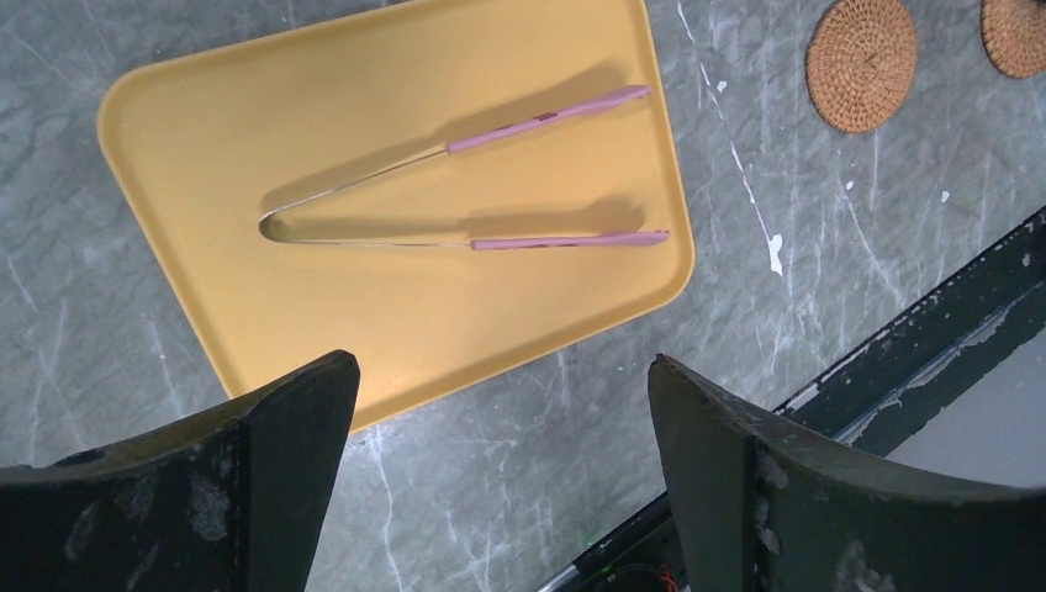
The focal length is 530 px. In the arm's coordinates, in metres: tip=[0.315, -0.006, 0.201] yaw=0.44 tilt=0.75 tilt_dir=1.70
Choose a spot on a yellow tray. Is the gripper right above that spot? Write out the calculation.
Yellow tray: at (244, 123)
Going straight down, the gripper lands at: (426, 273)
Offset right in the image ≈ -0.095 m
Offset up in the image ≈ 0.084 m
Image right, in the arm's axes = (cos(yaw), sin(yaw)) = (cos(0.44), sin(0.44)) = (0.905, 0.426)
Image up, in the arm's axes = (-sin(yaw), cos(yaw)) = (-0.426, 0.905)
Move = offset right × image right + offset up × image up = -0.095 × (0.905, 0.426) + 0.084 × (-0.426, 0.905) = (-0.122, 0.036) m
New position = tip + move = (0.315, -0.006) + (-0.122, 0.036) = (0.193, 0.030) m
Distance to move = √((-0.122)² + 0.036²) = 0.127 m
Lined up (within 0.02 m)? 0.127 ≥ 0.02, so no
